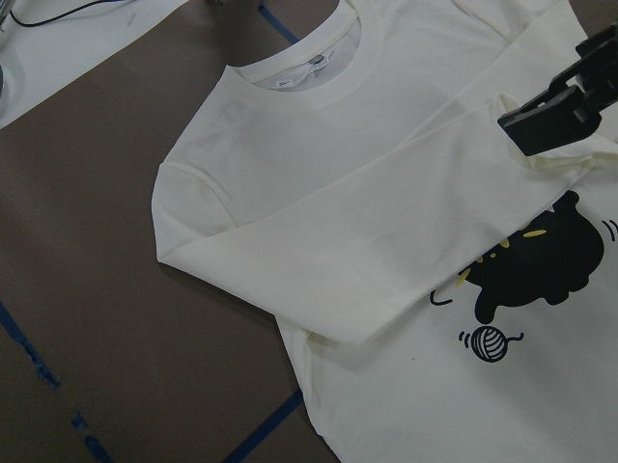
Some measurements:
Query: Taking depth into account, what's the distance between the surface at (586, 277) and the surface at (50, 204)? No need to be exact.
Result: 512mm
Query: what depth is the surface at (603, 166) at
No need to be exact.
Result: I'd say 452mm.
Query: Not the pixel distance, the real one: how far is the surface at (470, 146) from the surface at (610, 361)? No need to be exact.
Result: That's roughly 234mm.
Query: How long would a straight line from the surface at (92, 128) to the surface at (223, 185) be? No need to be exact.
Result: Looks like 154mm.
Query: depth from camera for the surface at (50, 204)
No need to be exact.
Result: The camera is 436mm from the surface at (50, 204).
Query: How far away from the viewer does the surface at (586, 277) sit? No need to be exact.
Result: It's 414mm away.
